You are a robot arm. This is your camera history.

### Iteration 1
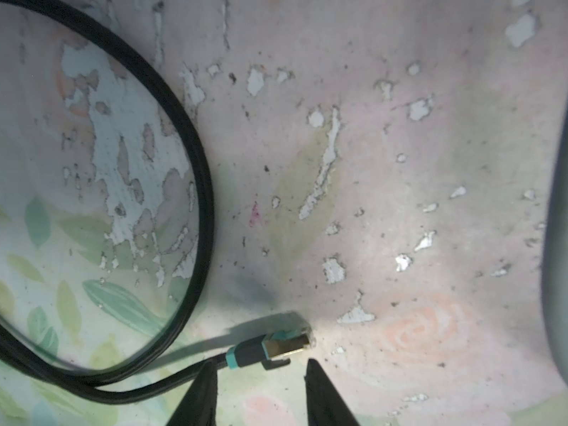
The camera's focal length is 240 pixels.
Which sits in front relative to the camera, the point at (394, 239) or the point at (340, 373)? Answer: The point at (394, 239).

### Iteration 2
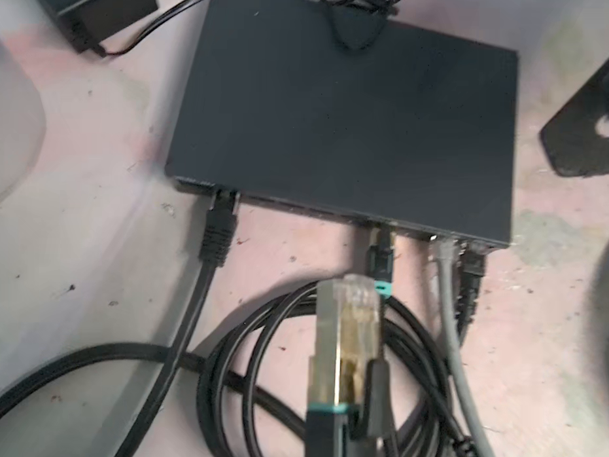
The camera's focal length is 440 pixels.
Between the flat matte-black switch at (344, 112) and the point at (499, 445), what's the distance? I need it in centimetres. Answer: 16.4 centimetres.

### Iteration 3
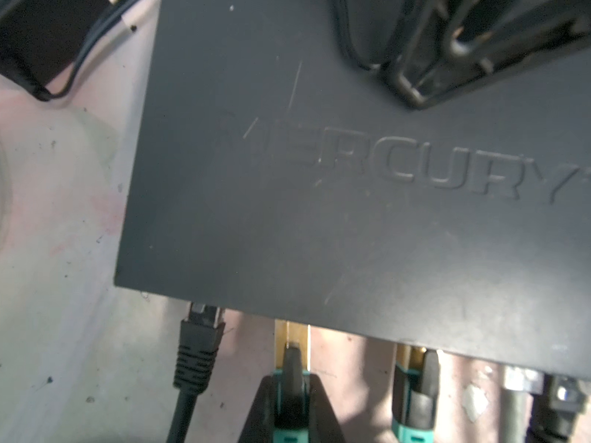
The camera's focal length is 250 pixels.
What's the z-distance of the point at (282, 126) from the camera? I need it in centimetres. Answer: 8.0 centimetres.
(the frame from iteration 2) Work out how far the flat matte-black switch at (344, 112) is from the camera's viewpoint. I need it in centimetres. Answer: 21.4 centimetres.
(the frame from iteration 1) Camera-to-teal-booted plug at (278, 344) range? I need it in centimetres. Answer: 11.4 centimetres.

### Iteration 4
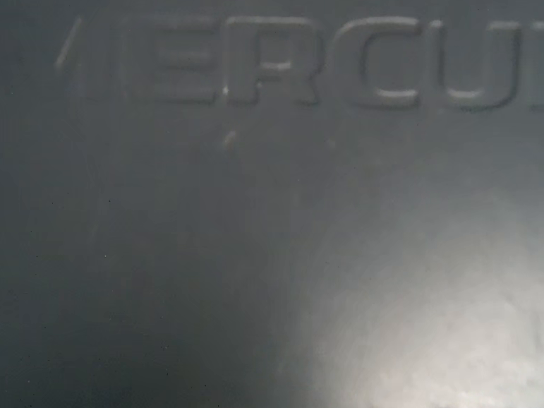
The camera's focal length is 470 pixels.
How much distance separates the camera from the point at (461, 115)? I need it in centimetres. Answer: 7.3 centimetres.
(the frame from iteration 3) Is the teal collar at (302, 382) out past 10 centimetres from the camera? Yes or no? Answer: No.
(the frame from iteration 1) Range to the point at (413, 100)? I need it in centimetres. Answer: 8.9 centimetres.
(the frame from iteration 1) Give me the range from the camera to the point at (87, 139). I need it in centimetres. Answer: 10.0 centimetres.
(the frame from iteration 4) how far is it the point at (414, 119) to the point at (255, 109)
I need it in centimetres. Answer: 2.3 centimetres.
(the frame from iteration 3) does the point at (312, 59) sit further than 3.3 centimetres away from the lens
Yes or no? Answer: Yes.
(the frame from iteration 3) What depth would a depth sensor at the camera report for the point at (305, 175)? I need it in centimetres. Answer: 7.9 centimetres.
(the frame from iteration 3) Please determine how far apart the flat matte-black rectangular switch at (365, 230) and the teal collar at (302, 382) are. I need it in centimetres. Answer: 5.0 centimetres.
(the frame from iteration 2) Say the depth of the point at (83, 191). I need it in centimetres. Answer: 21.9 centimetres.
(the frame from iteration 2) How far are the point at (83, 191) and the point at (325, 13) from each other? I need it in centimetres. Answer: 14.3 centimetres.
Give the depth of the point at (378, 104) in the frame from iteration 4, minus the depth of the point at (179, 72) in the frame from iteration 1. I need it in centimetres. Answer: -2.0 centimetres.
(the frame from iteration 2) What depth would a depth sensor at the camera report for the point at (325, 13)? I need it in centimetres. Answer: 23.0 centimetres.
